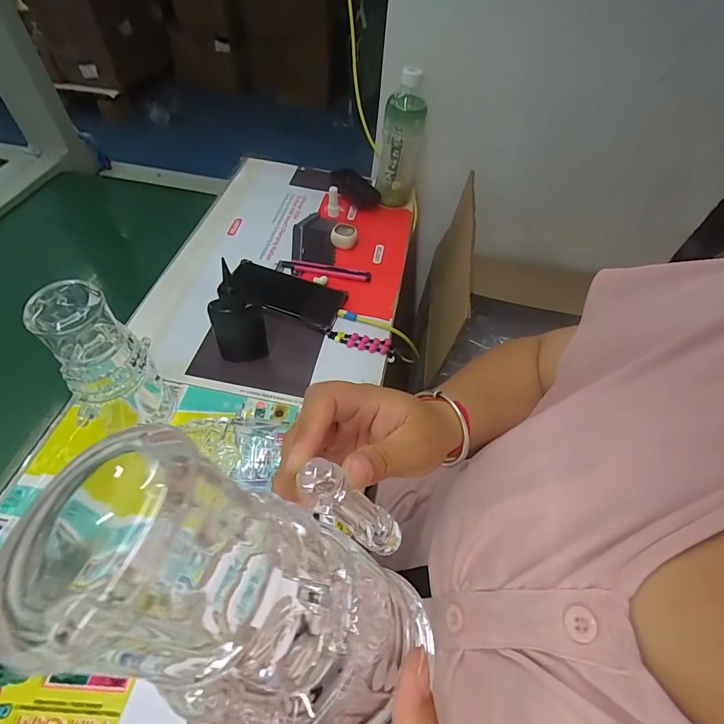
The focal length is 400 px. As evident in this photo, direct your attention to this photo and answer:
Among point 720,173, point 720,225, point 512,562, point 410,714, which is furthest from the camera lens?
point 720,225

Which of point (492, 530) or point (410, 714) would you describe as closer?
point (410, 714)

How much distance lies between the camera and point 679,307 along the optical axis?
230 millimetres

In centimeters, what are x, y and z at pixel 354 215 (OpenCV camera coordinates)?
(-1.3, -25.5, 69.7)

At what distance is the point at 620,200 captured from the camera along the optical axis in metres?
0.759

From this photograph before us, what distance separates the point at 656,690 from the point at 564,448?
114 mm

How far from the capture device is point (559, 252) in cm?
87.2

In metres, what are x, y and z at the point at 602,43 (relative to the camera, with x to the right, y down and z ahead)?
(0.278, -0.368, 0.461)

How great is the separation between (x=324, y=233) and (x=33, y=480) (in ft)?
1.654

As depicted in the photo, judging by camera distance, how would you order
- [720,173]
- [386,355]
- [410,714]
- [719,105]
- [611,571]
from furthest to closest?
[720,173]
[719,105]
[386,355]
[611,571]
[410,714]

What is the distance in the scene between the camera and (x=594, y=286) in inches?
12.27

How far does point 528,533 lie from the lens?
22.6 cm

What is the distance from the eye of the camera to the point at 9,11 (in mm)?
593

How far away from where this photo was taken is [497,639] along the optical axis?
0.702ft

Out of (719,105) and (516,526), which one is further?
(719,105)

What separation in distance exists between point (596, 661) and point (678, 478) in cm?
9.0

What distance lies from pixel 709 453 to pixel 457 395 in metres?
0.164

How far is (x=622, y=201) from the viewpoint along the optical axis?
0.761 meters

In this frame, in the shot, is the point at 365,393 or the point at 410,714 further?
the point at 365,393

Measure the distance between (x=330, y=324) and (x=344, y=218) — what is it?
26.9cm

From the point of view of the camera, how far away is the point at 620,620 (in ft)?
0.591

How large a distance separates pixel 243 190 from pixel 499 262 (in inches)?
20.86

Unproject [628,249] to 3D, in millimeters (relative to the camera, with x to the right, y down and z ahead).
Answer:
(573, -243, 861)
